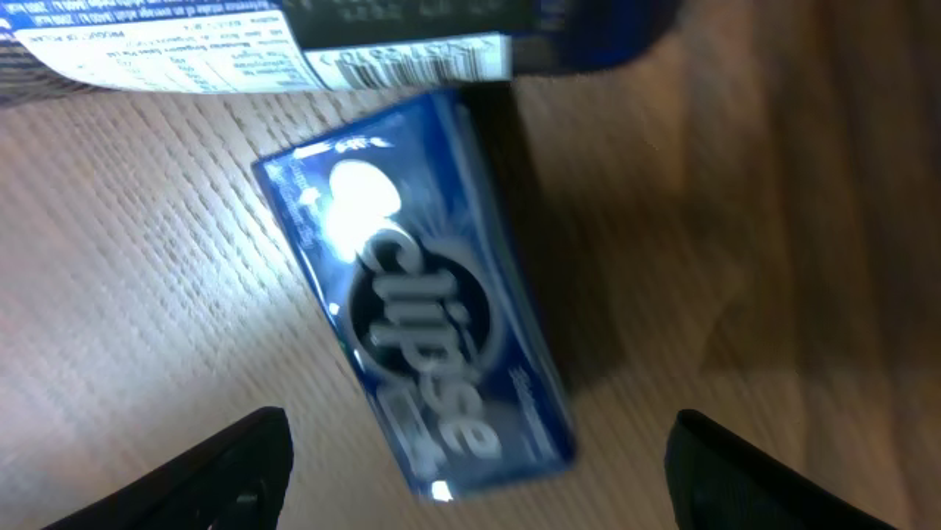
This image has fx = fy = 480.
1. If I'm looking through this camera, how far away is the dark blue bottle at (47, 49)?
About 2.8 inches from the camera.
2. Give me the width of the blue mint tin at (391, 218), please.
roughly 1.4 inches
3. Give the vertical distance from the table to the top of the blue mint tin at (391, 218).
It reaches 0.9 inches.
